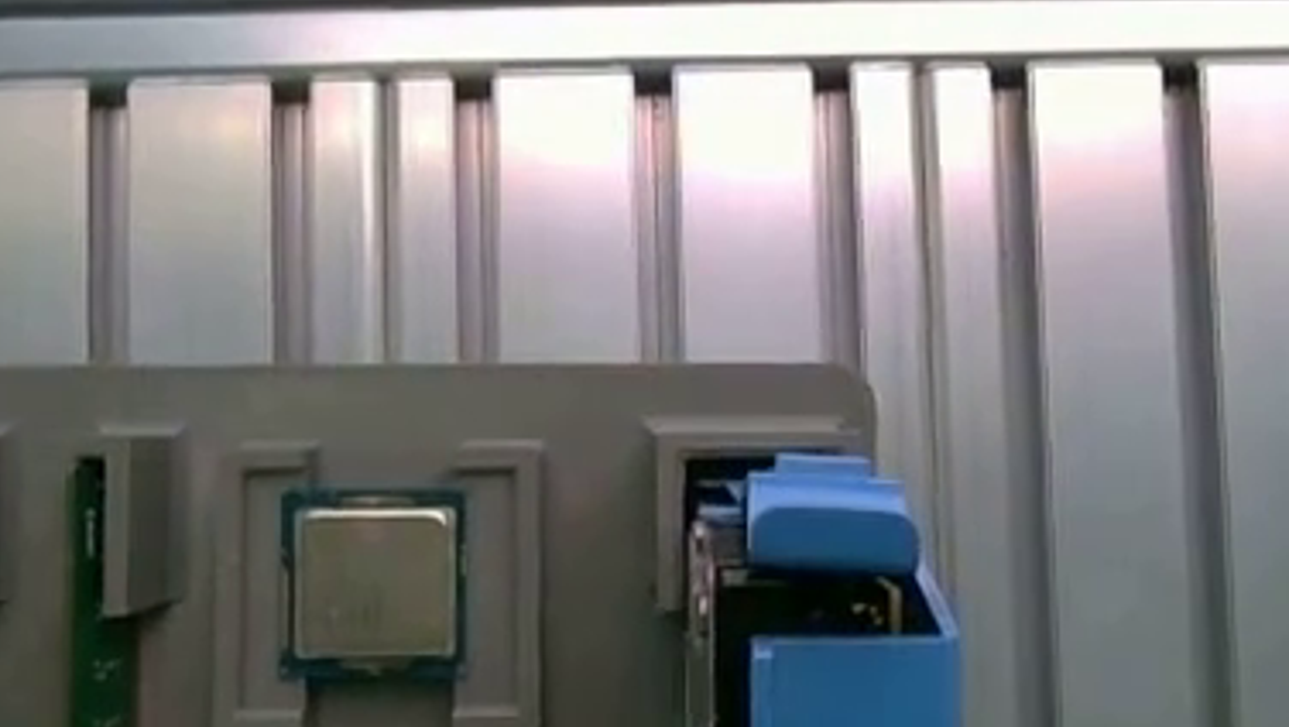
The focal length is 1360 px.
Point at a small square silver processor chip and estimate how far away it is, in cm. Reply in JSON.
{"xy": [371, 567], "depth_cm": 26.8}
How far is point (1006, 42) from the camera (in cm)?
30.2
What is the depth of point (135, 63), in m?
0.290
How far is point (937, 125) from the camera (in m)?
0.301
